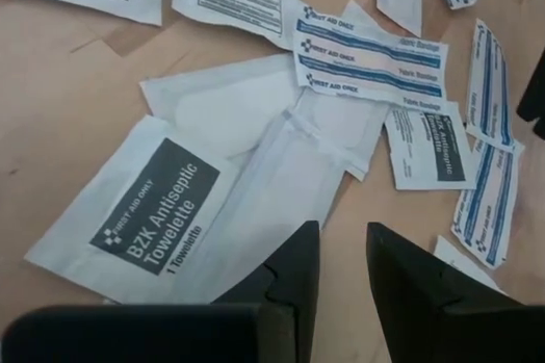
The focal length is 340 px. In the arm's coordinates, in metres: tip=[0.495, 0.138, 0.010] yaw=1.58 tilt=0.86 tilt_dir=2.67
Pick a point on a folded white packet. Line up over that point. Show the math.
Folded white packet: pixel (289, 171)
Spot straight below the gripper: (315, 242)
Gap right in the picture: about -0.012 m
Gap up in the picture: about 0.026 m
Picture right, in the arm's axes = (cos(yaw), sin(yaw)) = (cos(1.58), sin(1.58)) = (-0.009, 1.000)
Picture up, in the arm's axes = (-sin(yaw), cos(yaw)) = (-1.000, -0.009)
Move = gap right * picture right + gap up * picture up = -0.012 * (-0.009, 1.000) + 0.026 * (-1.000, -0.009) = (-0.026, -0.012) m
New position = tip + move = (0.495, 0.138) + (-0.026, -0.012) = (0.469, 0.126) m
Distance to move = sqrt((-0.026)^2 + (-0.012)^2) = 0.029 m
Lined up before moving (within 0.02 m)? 0.029 >= 0.02, so no
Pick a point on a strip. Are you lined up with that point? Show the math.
Strip: pixel (371, 57)
Spot straight below the gripper: (315, 242)
Gap right in the picture: about 0.028 m
Gap up in the picture: about 0.093 m
Picture right, in the arm's axes = (cos(yaw), sin(yaw)) = (cos(1.58), sin(1.58)) = (-0.009, 1.000)
Picture up, in the arm's axes = (-sin(yaw), cos(yaw)) = (-1.000, -0.009)
Move = gap right * picture right + gap up * picture up = 0.028 * (-0.009, 1.000) + 0.093 * (-1.000, -0.009) = (-0.093, 0.027) m
New position = tip + move = (0.495, 0.138) + (-0.093, 0.027) = (0.402, 0.165) m
Distance to move = sqrt((-0.093)^2 + 0.027^2) = 0.097 m
Lined up (within 0.02 m)? 0.097 >= 0.02, so no
